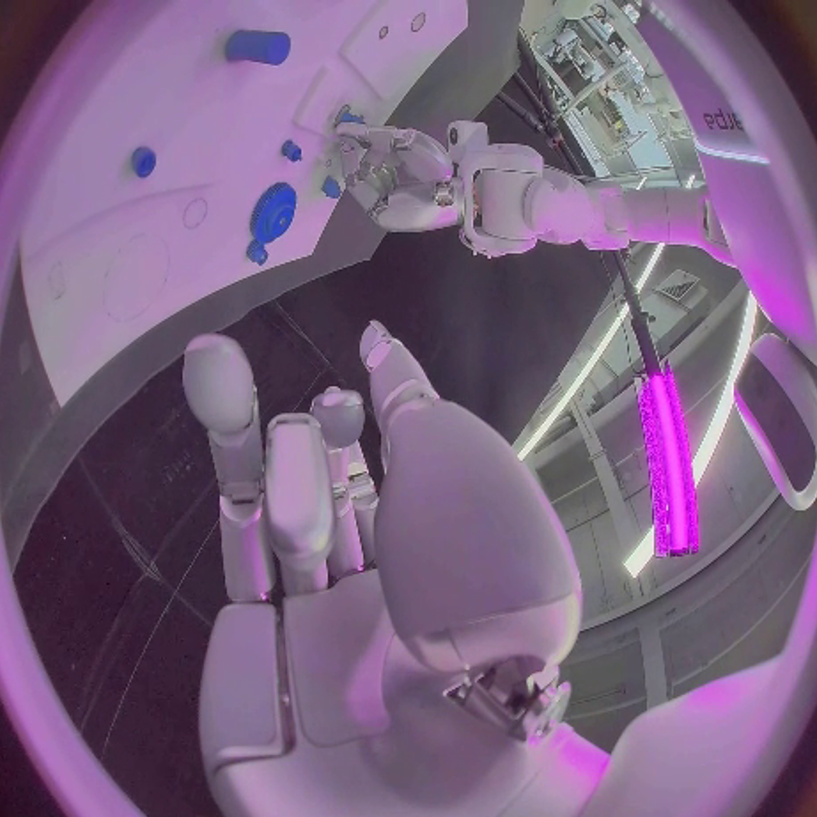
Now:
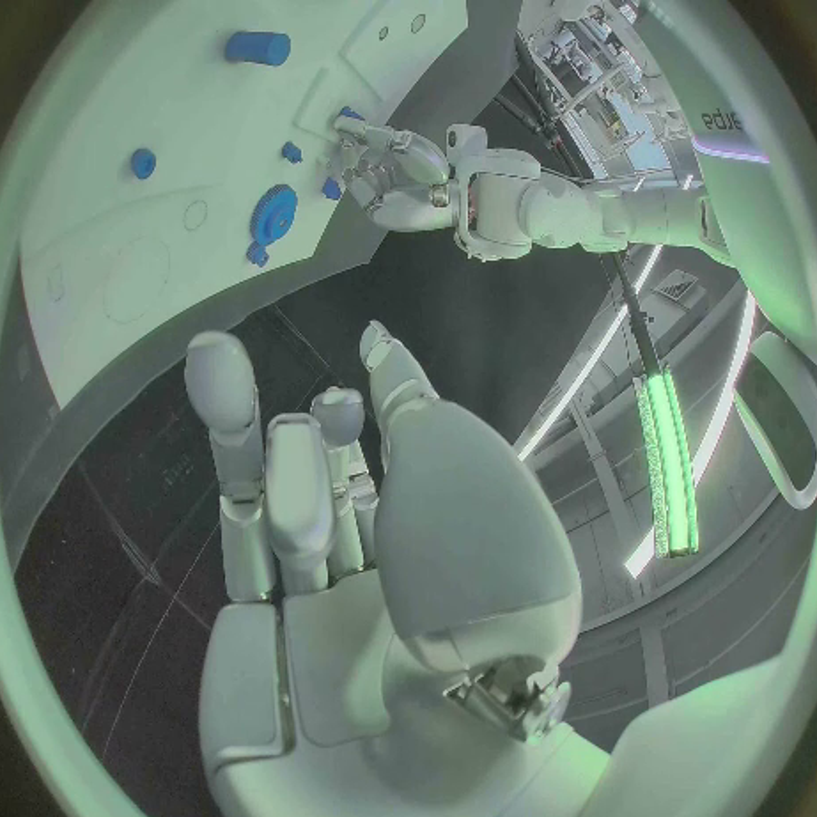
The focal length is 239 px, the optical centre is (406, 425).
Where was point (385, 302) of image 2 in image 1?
[385, 300]
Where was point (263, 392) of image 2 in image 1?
[262, 391]
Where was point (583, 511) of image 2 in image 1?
[583, 510]
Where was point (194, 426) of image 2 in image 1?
[194, 423]
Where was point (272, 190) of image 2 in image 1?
[271, 188]
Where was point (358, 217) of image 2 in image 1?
[360, 216]
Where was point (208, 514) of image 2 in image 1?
[208, 511]
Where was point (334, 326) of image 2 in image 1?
[334, 324]
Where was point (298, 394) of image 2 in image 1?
[298, 391]
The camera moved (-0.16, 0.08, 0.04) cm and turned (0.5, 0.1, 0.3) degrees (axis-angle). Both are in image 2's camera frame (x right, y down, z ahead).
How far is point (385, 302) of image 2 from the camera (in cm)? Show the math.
In image 1: (385, 300)
Lens distortion: too large to triangulate
Estimated depth ≈ 103.4 cm
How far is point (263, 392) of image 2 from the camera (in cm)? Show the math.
In image 1: (262, 391)
Lens distortion: too large to triangulate
Estimated depth ≈ 79.0 cm
